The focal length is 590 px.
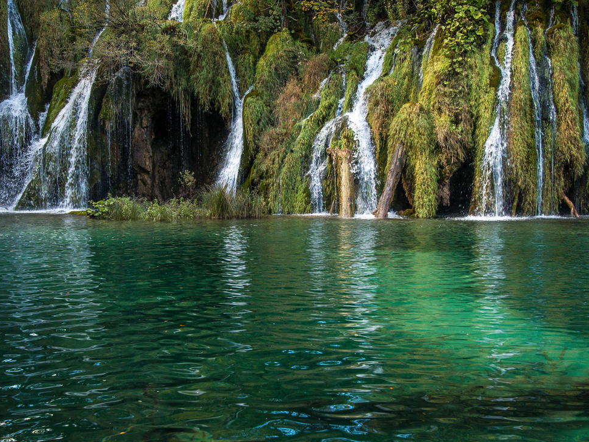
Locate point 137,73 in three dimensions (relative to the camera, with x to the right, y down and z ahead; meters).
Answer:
(-6.18, -5.80, 23.33)

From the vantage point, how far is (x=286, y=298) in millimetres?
6724

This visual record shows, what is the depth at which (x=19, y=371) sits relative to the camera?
420 cm

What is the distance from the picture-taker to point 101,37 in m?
23.2

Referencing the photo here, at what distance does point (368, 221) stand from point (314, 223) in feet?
6.09

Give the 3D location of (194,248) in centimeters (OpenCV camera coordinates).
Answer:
(-188, 53, 1100)

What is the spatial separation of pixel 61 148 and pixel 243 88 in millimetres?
7548

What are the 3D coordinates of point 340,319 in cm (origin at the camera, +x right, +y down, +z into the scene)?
(45, 97, 577)

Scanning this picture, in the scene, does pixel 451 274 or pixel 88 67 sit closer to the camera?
pixel 451 274

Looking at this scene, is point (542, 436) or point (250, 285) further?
point (250, 285)

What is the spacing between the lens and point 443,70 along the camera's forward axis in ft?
62.4

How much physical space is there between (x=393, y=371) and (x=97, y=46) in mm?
21868

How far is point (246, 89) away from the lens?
944 inches

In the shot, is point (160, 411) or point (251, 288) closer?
point (160, 411)

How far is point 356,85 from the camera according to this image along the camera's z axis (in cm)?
2142

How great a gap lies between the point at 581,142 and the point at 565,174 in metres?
1.07

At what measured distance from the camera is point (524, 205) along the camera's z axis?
1809 centimetres

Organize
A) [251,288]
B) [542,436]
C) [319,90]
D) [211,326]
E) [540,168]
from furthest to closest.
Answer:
[319,90], [540,168], [251,288], [211,326], [542,436]

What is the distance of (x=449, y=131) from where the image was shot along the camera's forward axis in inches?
718

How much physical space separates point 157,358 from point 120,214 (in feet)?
49.0

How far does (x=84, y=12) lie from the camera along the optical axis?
24.0 m

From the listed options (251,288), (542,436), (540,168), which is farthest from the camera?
(540,168)

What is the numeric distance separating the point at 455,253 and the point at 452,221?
23.2 feet
